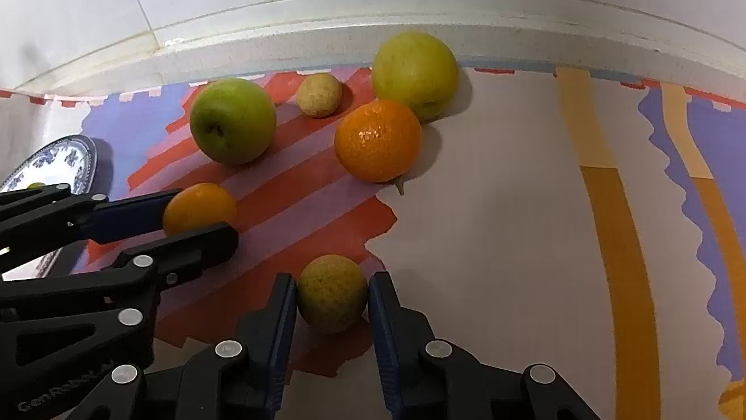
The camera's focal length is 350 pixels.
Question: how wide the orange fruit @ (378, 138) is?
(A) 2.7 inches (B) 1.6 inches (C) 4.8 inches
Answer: (B)

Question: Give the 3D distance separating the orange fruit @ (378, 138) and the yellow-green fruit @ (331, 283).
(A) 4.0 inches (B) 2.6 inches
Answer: (B)

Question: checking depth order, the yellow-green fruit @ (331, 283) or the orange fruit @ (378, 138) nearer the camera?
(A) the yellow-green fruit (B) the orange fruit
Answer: (A)

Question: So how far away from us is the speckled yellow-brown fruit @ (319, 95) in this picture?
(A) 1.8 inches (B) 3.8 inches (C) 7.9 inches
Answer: (C)

